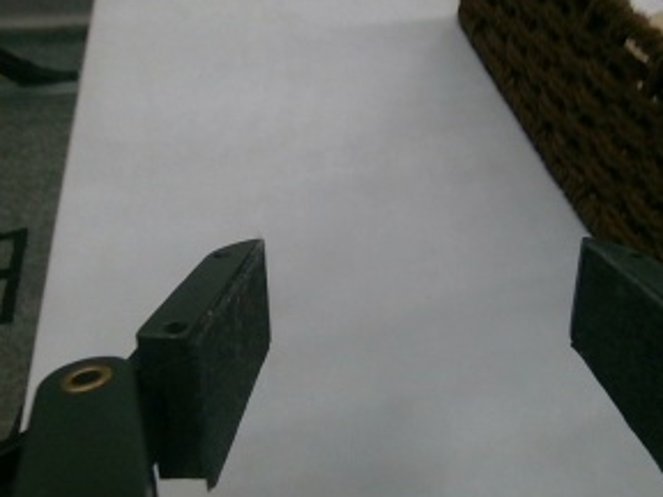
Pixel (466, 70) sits 26.0 cm from the camera.
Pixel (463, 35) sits 27.9 cm from the camera.
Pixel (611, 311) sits 8.7 cm from the camera.
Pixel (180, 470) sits 7.4 cm from the camera.
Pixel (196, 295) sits 8.1 cm from the camera.
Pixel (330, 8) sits 29.1 cm from the camera.
